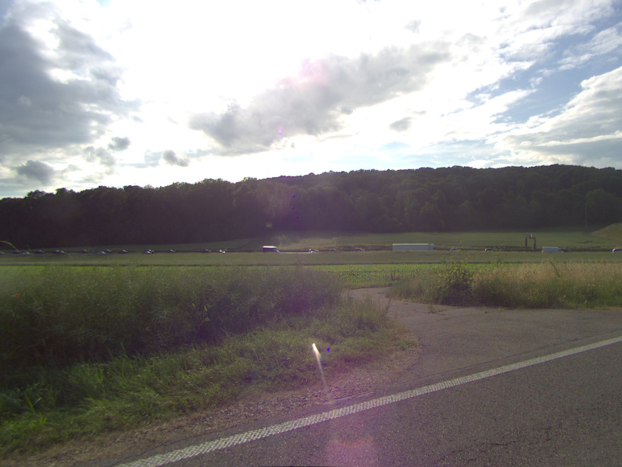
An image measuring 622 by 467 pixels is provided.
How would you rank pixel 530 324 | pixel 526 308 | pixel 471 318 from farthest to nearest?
pixel 526 308
pixel 471 318
pixel 530 324

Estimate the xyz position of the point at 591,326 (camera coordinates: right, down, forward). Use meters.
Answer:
(4.99, 1.59, 6.94)

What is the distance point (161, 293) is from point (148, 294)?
0.86 ft

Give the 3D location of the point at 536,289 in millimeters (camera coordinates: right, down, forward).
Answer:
(6295, 1504, 10863)

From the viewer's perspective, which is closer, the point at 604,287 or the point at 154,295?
the point at 154,295

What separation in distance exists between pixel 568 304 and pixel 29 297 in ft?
37.1

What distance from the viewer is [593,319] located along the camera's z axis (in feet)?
24.8

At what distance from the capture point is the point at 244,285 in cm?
661

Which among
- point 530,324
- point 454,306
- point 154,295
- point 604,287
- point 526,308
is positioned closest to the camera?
point 154,295

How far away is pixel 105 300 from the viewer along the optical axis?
478 centimetres

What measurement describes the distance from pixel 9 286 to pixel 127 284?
1255 mm

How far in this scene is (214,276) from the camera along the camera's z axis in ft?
20.8

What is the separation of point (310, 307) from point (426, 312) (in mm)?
3374

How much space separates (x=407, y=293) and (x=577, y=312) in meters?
6.61

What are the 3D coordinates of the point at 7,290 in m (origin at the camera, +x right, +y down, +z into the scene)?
(-3.46, 0.63, 4.28)

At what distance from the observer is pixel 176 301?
5833 millimetres

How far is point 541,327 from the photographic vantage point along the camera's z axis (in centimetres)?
682

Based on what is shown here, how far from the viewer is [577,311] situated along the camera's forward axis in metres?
8.64

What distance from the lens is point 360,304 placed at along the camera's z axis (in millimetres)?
7397

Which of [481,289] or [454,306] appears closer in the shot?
[454,306]

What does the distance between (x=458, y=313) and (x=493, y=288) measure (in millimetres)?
3403

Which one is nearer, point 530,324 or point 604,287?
point 530,324

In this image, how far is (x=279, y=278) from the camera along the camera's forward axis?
7.60m
